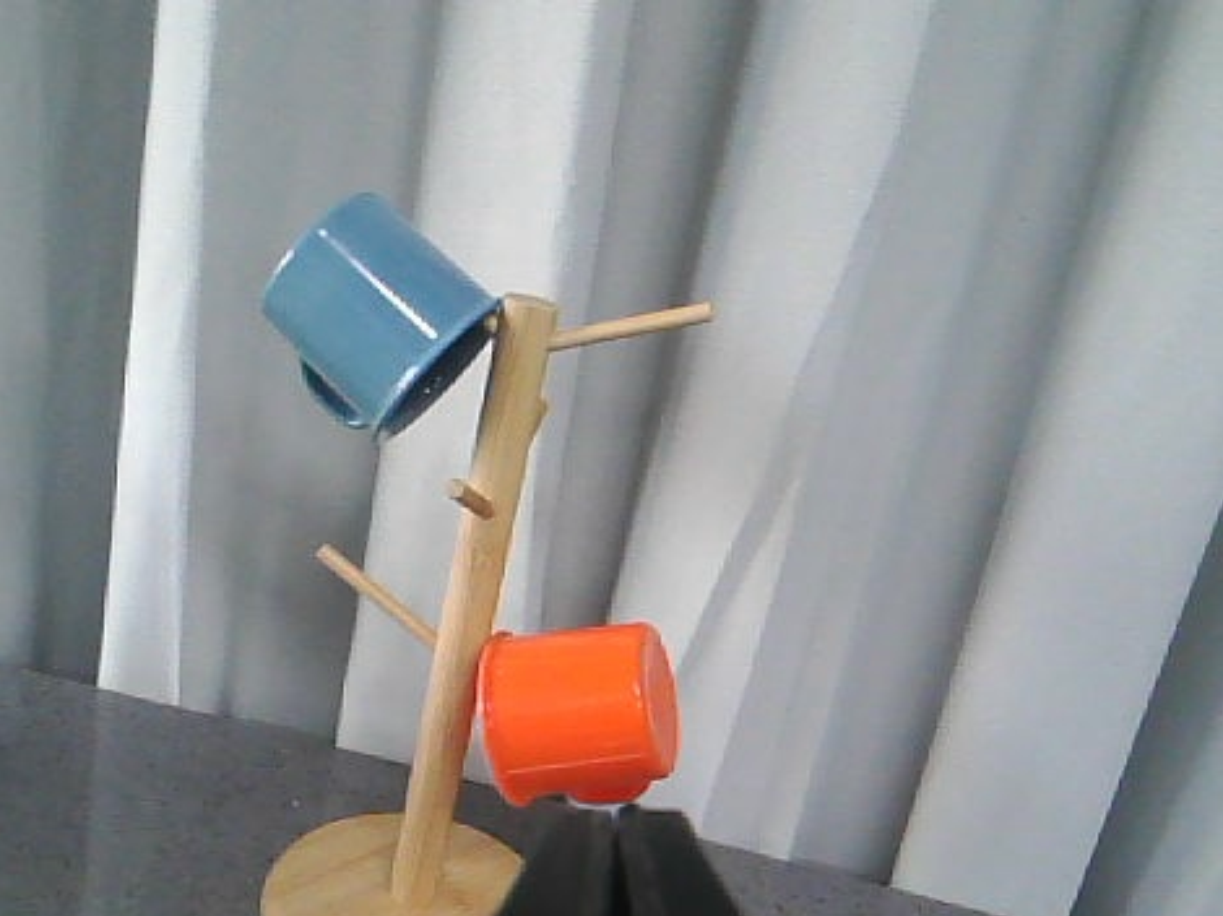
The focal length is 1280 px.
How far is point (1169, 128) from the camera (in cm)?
54.3
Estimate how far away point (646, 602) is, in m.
0.656
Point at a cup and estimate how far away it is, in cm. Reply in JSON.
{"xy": [378, 313], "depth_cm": 47.1}
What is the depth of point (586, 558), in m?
0.685
